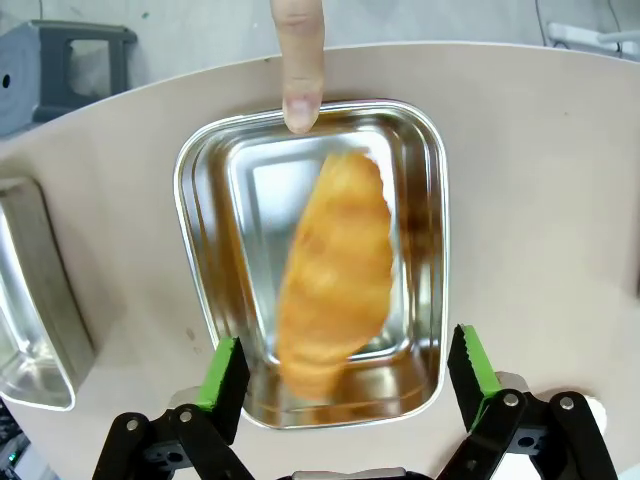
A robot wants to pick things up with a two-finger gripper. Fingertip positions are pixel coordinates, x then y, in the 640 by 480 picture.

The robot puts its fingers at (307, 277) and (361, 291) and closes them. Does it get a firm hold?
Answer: No

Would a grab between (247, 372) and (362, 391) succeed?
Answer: No

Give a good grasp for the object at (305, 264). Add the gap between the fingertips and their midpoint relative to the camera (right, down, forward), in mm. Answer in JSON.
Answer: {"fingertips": [[265, 269], [401, 297]], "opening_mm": 77, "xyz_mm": [8, 21, 197]}

